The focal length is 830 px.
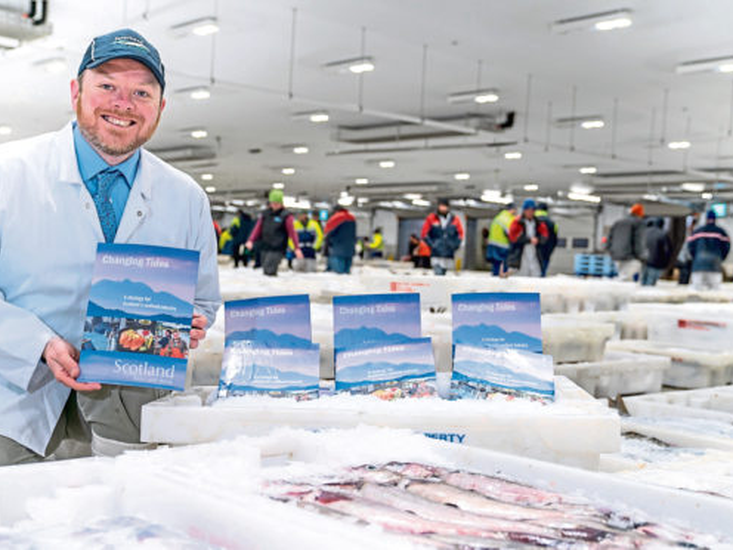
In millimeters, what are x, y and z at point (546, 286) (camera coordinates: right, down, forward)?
(1247, 77, 5829)

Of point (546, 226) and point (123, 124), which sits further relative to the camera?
point (546, 226)

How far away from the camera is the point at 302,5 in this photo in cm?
869

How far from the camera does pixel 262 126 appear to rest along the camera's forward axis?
1711cm

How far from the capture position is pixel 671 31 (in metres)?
9.22

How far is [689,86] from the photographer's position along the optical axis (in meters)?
12.0

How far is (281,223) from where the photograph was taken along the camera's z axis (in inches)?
424

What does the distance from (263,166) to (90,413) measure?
73.9 feet

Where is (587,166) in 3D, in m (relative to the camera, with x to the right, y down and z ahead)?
(5.69, -2.80, 21.65)

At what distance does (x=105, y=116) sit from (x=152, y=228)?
268 millimetres

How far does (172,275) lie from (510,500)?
76 cm

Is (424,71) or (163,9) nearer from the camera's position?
(163,9)

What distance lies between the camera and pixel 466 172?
23851 mm

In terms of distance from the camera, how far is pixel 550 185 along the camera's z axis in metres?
27.2

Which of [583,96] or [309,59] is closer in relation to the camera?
[309,59]

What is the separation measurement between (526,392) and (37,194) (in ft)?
3.77

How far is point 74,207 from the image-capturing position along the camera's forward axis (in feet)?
5.84

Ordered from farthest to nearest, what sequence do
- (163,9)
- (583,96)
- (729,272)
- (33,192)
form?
1. (729,272)
2. (583,96)
3. (163,9)
4. (33,192)

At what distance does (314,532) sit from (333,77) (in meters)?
11.6

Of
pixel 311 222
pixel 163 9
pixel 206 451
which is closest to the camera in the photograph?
pixel 206 451

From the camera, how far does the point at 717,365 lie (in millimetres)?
3912

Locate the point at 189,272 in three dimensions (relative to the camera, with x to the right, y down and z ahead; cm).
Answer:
(-34, 0, 157)

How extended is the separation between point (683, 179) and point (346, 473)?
23.9 m
